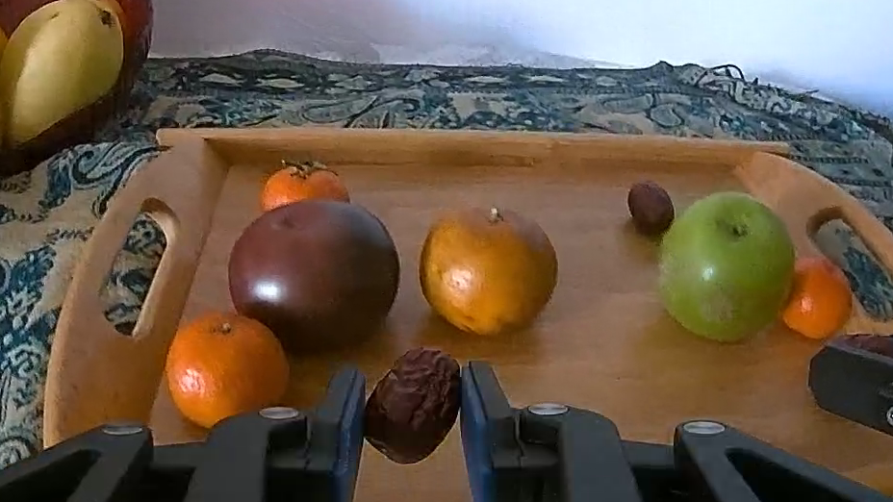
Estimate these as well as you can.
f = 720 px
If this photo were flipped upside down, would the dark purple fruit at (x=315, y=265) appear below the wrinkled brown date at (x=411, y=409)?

yes

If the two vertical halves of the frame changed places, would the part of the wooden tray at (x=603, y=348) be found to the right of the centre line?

no

